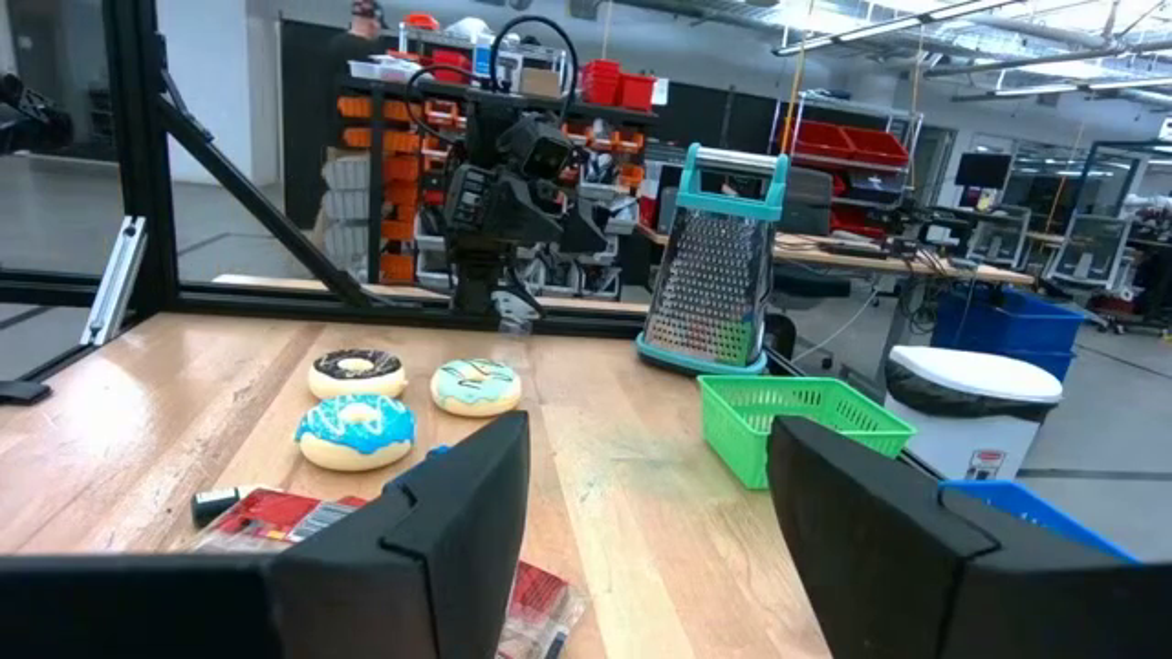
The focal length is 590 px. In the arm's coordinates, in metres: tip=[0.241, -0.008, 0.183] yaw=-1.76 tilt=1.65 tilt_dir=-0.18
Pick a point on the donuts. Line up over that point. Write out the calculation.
Donuts: pixel (358, 431)
Spot straight below the gripper: below the image
Offset right in the image ~ -0.161 m
Offset up in the image ~ 0.287 m
Image right, in the arm's axes = (cos(yaw), sin(yaw)) = (cos(-1.76), sin(-1.76)) = (-0.188, -0.982)
Image up, in the arm's axes = (-sin(yaw), cos(yaw)) = (0.982, -0.188)
Move = offset right * image right + offset up * image up = -0.161 * (-0.188, -0.982) + 0.287 * (0.982, -0.188) = (0.312, 0.104) m
New position = tip + move = (0.241, -0.008) + (0.312, 0.104) = (0.553, 0.096) m
Distance to move = sqrt(0.312**2 + 0.104**2) = 0.329 m
Already lined up (within 0.02 m)? 0.329 >= 0.02, so no
